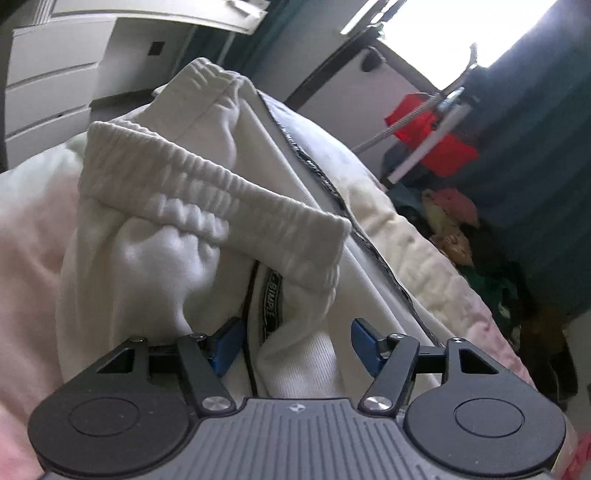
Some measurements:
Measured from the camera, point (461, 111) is 68.7 centimeters away.
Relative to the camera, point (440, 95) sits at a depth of 74.7 centimeters.
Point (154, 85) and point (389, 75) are 138.4 centimeters apart.
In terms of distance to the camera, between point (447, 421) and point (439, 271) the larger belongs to point (439, 271).
